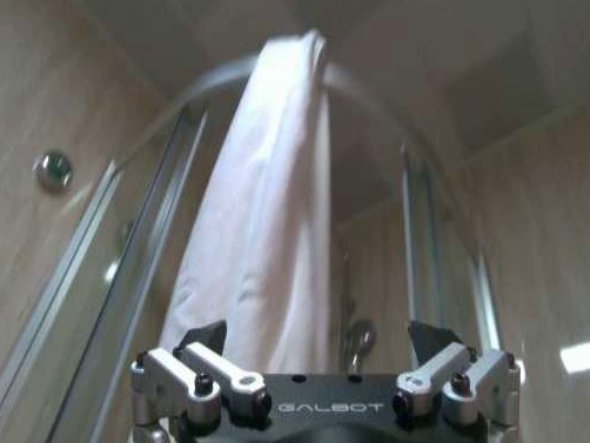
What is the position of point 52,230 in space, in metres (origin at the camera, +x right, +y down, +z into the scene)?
(-0.654, 0.018, 1.030)

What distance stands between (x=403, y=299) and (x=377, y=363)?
0.19 m

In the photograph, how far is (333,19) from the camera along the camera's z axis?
3.876 ft

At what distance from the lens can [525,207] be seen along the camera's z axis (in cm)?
115.3

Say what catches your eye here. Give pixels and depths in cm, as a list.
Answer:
- hanging white towel (272, 213): 49.2 cm

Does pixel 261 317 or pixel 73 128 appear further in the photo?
pixel 73 128

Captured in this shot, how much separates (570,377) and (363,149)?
0.80 meters

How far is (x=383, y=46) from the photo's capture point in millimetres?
1207

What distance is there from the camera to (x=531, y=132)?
1272mm

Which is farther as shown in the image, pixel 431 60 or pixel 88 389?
pixel 431 60

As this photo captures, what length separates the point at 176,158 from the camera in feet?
2.91

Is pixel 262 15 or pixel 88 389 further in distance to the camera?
pixel 262 15

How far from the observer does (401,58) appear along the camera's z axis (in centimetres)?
122.0

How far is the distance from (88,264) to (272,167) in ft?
2.34

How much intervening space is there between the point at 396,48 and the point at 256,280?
3.177 ft

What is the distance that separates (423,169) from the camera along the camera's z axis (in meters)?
0.97

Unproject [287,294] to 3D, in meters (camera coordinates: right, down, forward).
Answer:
(-0.009, 0.066, 0.470)

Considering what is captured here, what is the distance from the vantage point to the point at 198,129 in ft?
3.07
